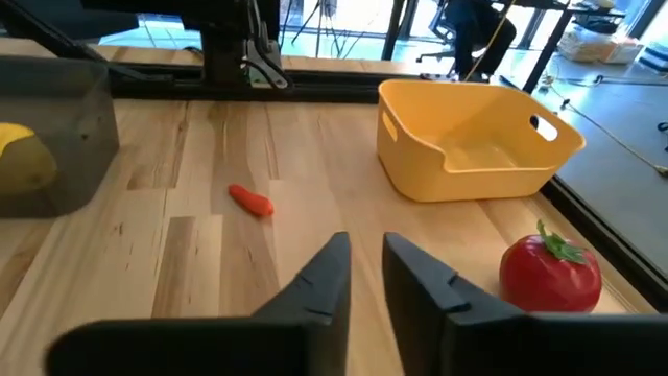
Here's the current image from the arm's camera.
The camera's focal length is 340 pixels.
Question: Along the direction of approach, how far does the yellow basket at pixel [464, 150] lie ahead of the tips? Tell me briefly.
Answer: About 34.0 cm along the axis.

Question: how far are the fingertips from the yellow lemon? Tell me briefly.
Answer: About 27.3 cm from the yellow lemon.

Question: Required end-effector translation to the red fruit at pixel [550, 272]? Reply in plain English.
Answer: About 13.6 cm to the right, 8.1 cm down and 10.5 cm forward.

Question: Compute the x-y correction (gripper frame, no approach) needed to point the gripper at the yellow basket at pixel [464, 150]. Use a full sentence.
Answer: It's 15.3 cm to the right and 5.4 cm down in the gripper's frame.

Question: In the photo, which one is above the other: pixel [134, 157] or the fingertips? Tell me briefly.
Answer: In the photo, pixel [134, 157] is above the fingertips.

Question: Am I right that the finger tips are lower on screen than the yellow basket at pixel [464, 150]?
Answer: Yes.

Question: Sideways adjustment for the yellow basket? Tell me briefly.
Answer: Something like 15.3 cm to the right.

